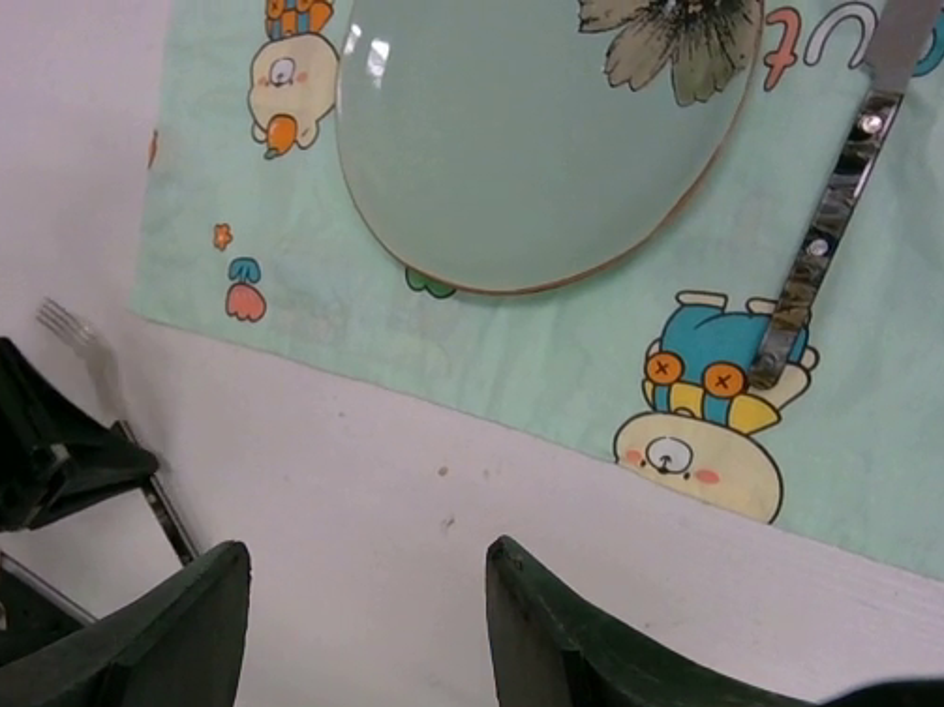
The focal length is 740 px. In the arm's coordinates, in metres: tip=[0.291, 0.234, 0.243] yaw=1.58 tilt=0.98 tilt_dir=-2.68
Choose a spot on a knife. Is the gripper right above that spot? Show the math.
Knife: pixel (886, 98)
Where the gripper would land: (648, 483)
Error right in the image ≈ 0.089 m
Error up in the image ≈ 0.145 m
Image right, in the arm's axes = (cos(yaw), sin(yaw)) = (cos(1.58), sin(1.58)) = (-0.009, 1.000)
Image up, in the arm's axes = (-sin(yaw), cos(yaw)) = (-1.000, -0.009)
Move = error right × image right + error up × image up = 0.089 × (-0.009, 1.000) + 0.145 × (-1.000, -0.009) = (-0.146, 0.088) m
Target = tip + move = (0.291, 0.234) + (-0.146, 0.088) = (0.145, 0.322) m
Distance to move = √((-0.146)² + 0.088²) = 0.170 m
Lined up (within 0.02 m)? 0.170 ≥ 0.02, so no
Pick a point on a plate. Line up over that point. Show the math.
Plate: pixel (524, 141)
Where the gripper would land: (648, 483)
Error right in the image ≈ -0.052 m
Error up in the image ≈ 0.159 m
Image right, in the arm's axes = (cos(yaw), sin(yaw)) = (cos(1.58), sin(1.58)) = (-0.009, 1.000)
Image up, in the arm's axes = (-sin(yaw), cos(yaw)) = (-1.000, -0.009)
Move = error right × image right + error up × image up = -0.052 × (-0.009, 1.000) + 0.159 × (-1.000, -0.009) = (-0.159, -0.053) m
Target = tip + move = (0.291, 0.234) + (-0.159, -0.053) = (0.132, 0.181) m
Distance to move = √((-0.159)² + (-0.053)²) = 0.168 m
Already lined up (within 0.02 m)? 0.168 ≥ 0.02, so no
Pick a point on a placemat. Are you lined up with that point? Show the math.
Placemat: pixel (862, 458)
Where the gripper would land: (648, 483)
Error right in the image ≈ 0.082 m
Error up in the image ≈ 0.012 m
Image right, in the arm's axes = (cos(yaw), sin(yaw)) = (cos(1.58), sin(1.58)) = (-0.009, 1.000)
Image up, in the arm's axes = (-sin(yaw), cos(yaw)) = (-1.000, -0.009)
Move = error right × image right + error up × image up = 0.082 × (-0.009, 1.000) + 0.012 × (-1.000, -0.009) = (-0.013, 0.082) m
Target = tip + move = (0.291, 0.234) + (-0.013, 0.082) = (0.278, 0.316) m
Distance to move = √((-0.013)² + 0.082²) = 0.083 m
Lined up (within 0.02 m)? 0.083 ≥ 0.02, so no
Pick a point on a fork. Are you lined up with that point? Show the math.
Fork: pixel (91, 345)
Where the gripper would land: (648, 483)
Error right in the image ≈ -0.385 m
Error up in the image ≈ 0.091 m
Image right, in the arm's axes = (cos(yaw), sin(yaw)) = (cos(1.58), sin(1.58)) = (-0.009, 1.000)
Image up, in the arm's axes = (-sin(yaw), cos(yaw)) = (-1.000, -0.009)
Move = error right × image right + error up × image up = -0.385 × (-0.009, 1.000) + 0.091 × (-1.000, -0.009) = (-0.088, -0.386) m
Target = tip + move = (0.291, 0.234) + (-0.088, -0.386) = (0.203, -0.152) m
Distance to move = √((-0.088)² + (-0.386)²) = 0.396 m
Lined up (within 0.02 m)? 0.396 ≥ 0.02, so no
